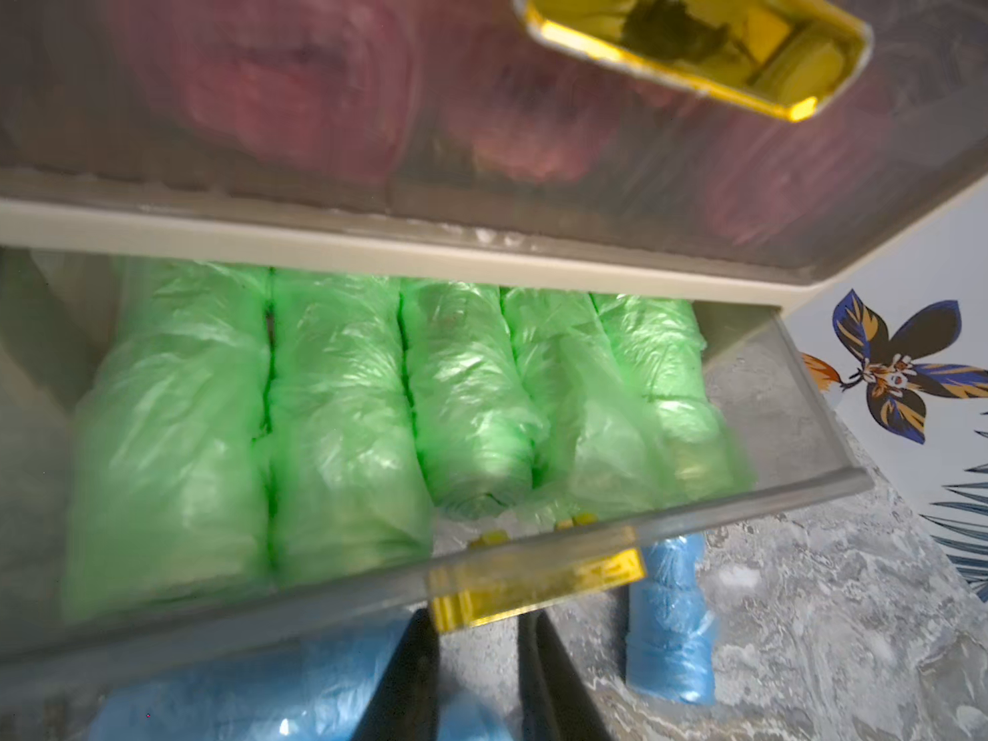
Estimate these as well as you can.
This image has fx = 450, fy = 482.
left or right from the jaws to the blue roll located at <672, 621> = right
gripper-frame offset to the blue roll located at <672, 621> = right by 8.9 cm; down by 10.2 cm; forward by 7.8 cm
